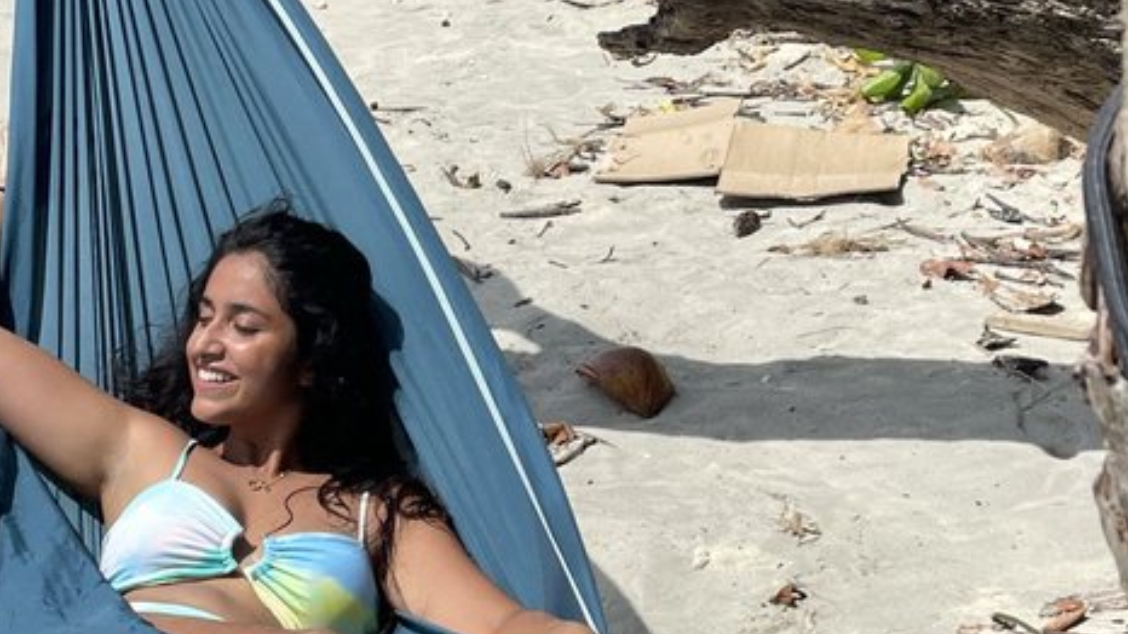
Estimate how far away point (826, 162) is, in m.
4.359
